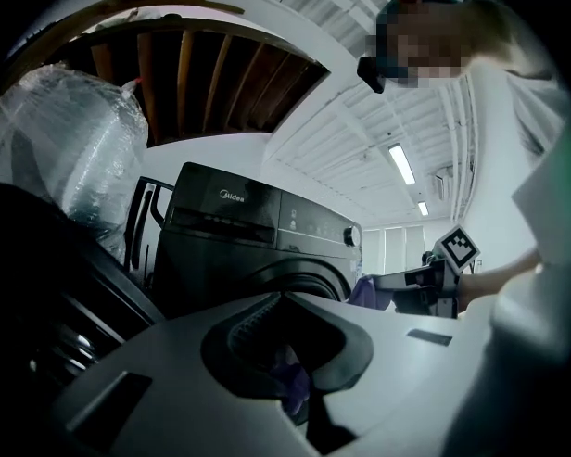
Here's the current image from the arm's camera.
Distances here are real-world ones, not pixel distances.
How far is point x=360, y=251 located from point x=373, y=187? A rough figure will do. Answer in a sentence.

I get 354 centimeters.

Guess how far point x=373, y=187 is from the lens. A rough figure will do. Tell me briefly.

319 centimeters or so.

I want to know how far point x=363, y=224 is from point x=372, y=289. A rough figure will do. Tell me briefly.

approx 676 centimeters

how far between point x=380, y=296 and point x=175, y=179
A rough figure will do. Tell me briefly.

Around 183 centimeters, point to point.

